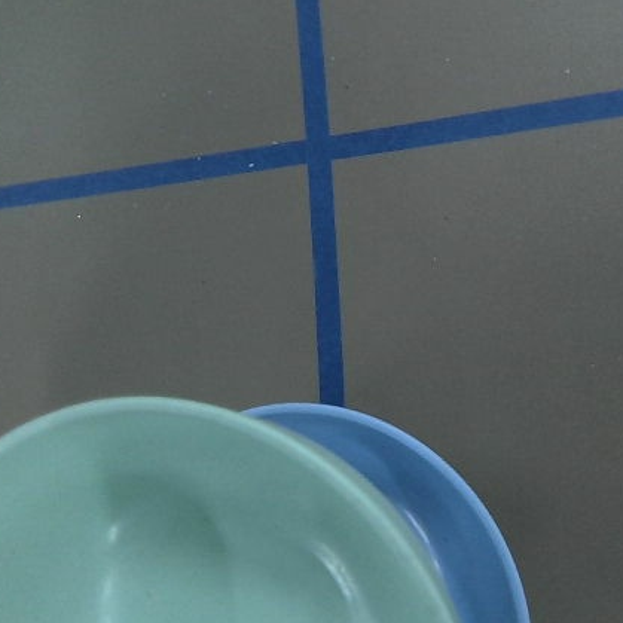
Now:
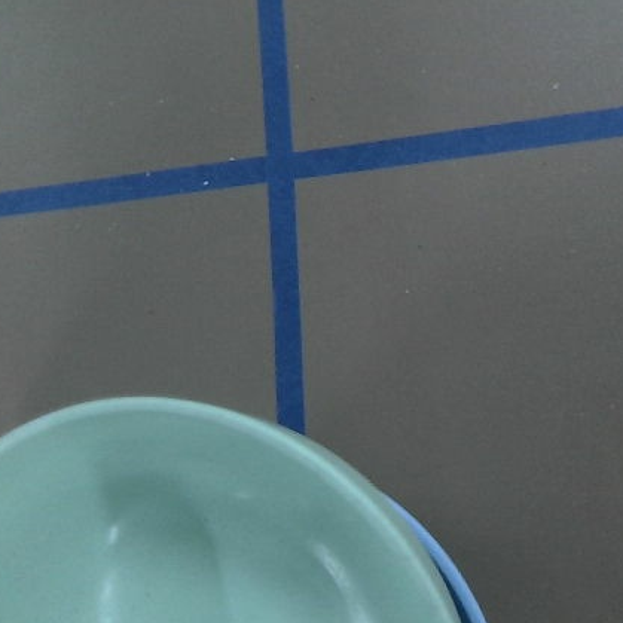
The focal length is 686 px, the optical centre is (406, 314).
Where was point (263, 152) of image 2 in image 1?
[303, 136]
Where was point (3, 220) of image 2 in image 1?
[68, 202]
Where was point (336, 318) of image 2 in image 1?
[372, 284]
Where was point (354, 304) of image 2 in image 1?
[387, 271]
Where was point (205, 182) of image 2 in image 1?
[251, 164]
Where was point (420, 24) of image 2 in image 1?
[443, 17]
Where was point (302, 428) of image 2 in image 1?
[341, 386]
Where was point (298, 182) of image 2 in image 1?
[335, 162]
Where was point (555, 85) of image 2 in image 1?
[567, 70]
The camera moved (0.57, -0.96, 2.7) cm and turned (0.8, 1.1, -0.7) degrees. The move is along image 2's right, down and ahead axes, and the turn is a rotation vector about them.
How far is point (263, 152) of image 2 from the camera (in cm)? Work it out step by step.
In image 1: (303, 136)
Lens distortion: small
Corrected for the turn = (303, 136) rotated by (-0.8, -1.1, 0.7) degrees = (292, 144)
Parallax in x = 292 − 263 = 29 px
Pixels from centre = 292 − 406 = -114 px
Depth = (focal length × move right − pixels from centre × move ahead) / parallax = (686 × 0.57 − (-114) × 2.7) / 29 = (391.02 − (-307.8)) / 29 = 698.82 / 29 = 24.1 cm
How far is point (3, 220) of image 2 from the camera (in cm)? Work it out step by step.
In image 1: (68, 202)
Lens distortion: small
Corrected for the turn = (68, 202) rotated by (-0.8, -1.1, 0.7) degrees = (54, 207)
Parallax in x = 54 − 3 = 51 px
Pixels from centre = 54 − 406 = -352 px
Depth = (focal length × move right − pixels from centre × move ahead) / parallax = (686 × 0.57 − (-352) × 2.7) / 51 = (391.02 − (-950.4)) / 51 = 1341.42 / 51 = 26.3 cm
